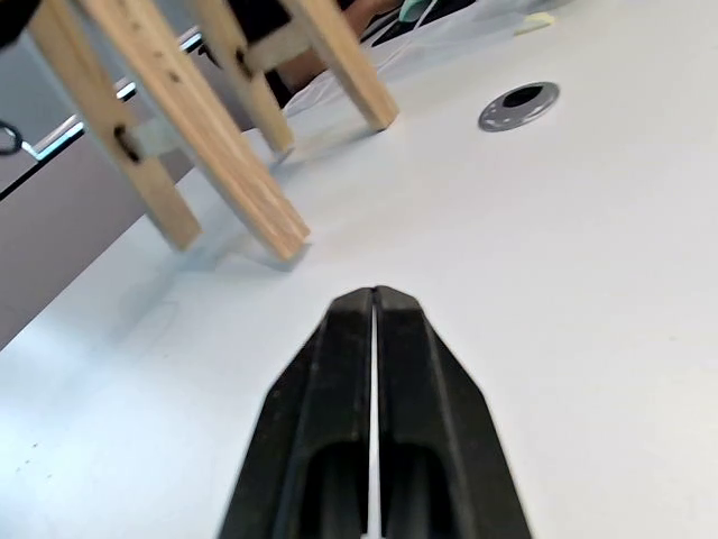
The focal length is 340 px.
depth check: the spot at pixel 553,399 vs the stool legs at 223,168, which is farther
the stool legs at 223,168
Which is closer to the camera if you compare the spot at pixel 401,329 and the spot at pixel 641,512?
the spot at pixel 401,329
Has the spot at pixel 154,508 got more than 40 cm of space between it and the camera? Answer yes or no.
no
